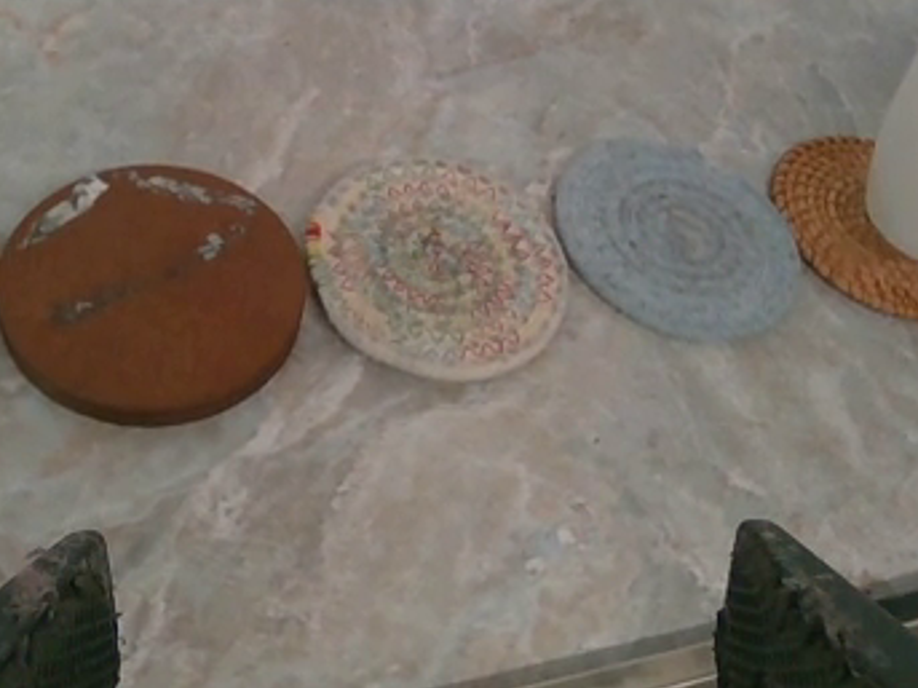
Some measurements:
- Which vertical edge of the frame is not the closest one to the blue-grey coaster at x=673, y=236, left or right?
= left
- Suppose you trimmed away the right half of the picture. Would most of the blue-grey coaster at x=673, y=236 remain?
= no
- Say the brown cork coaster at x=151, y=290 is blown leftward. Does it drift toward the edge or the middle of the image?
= the edge
